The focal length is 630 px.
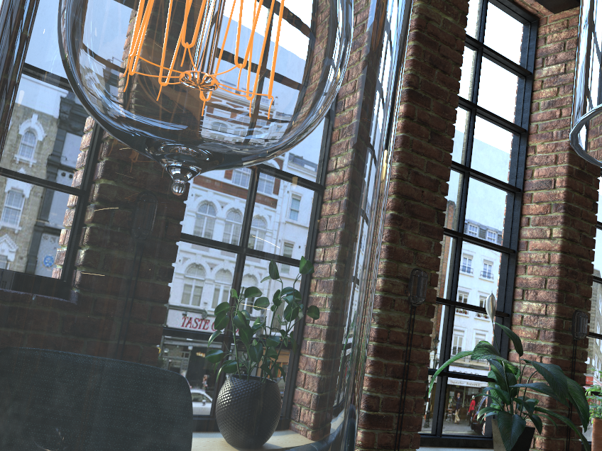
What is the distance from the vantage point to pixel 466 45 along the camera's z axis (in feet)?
10.9

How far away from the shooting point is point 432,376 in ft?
10.1

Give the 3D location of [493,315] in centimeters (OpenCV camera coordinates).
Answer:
(90, 42, 300)

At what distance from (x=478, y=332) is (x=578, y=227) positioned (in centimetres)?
76

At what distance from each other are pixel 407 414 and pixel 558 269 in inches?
48.8

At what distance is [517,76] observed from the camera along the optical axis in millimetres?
3589

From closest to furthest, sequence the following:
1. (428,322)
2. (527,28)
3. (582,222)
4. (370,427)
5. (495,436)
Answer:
(370,427)
(428,322)
(495,436)
(582,222)
(527,28)

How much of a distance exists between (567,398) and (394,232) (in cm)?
132

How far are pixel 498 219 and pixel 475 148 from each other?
41cm

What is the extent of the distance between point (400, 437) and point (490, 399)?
1033 millimetres

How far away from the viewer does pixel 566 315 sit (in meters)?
3.26

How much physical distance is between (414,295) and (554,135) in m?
1.49

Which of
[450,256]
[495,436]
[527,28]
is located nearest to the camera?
[495,436]

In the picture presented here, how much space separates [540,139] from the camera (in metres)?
3.49

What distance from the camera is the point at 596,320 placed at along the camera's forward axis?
4.00 meters

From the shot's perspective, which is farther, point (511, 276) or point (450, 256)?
point (511, 276)

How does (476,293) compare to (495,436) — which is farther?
(476,293)

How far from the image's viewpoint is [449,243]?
10.4 feet

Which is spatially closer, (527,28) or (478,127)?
(478,127)

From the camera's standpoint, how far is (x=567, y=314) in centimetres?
327

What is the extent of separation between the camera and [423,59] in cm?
267

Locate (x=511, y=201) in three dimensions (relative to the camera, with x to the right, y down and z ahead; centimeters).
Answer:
(115, -13, 351)

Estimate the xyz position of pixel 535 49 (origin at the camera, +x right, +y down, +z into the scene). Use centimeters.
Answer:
(133, -101, 363)
